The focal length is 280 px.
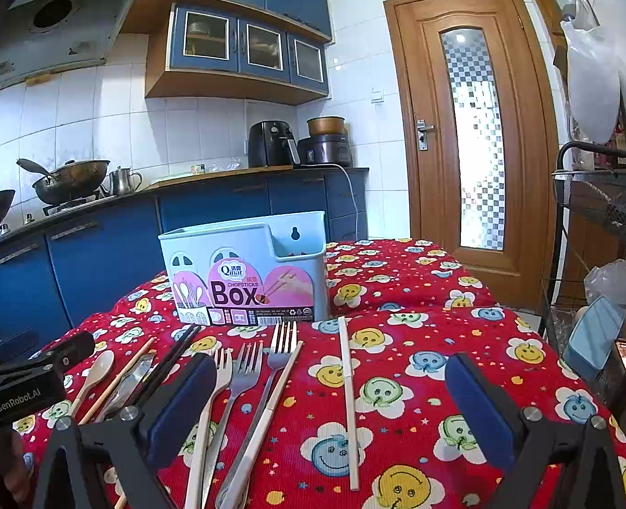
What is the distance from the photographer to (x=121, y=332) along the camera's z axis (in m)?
0.289

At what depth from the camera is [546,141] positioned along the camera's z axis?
927 millimetres

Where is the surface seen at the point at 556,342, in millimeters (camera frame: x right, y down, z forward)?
(299, 102, 231)

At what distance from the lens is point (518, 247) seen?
3.852ft

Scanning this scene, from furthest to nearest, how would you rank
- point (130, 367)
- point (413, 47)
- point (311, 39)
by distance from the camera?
point (311, 39) → point (413, 47) → point (130, 367)

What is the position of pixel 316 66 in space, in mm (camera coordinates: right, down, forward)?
(1, -1227, 1507)

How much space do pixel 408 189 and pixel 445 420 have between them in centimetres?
154.5

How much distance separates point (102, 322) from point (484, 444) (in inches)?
17.82

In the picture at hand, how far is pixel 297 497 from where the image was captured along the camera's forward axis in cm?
9.5

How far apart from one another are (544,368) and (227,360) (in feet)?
0.853

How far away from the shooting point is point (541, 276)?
1106 millimetres

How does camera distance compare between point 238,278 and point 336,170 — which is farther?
point 336,170

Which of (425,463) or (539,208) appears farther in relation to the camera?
(539,208)

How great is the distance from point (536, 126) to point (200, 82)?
166.8cm

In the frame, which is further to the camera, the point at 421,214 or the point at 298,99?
the point at 298,99

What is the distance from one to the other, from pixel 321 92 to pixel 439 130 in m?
0.784

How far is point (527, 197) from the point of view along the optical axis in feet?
3.548

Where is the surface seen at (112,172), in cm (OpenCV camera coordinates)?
(-87.5, -37.2, 94.2)

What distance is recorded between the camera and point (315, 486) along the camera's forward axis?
101mm

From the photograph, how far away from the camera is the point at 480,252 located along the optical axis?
132.4cm

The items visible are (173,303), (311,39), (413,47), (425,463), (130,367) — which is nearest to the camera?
(425,463)

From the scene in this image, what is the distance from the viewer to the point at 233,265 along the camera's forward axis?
0.901 feet

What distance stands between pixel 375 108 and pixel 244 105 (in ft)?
2.627
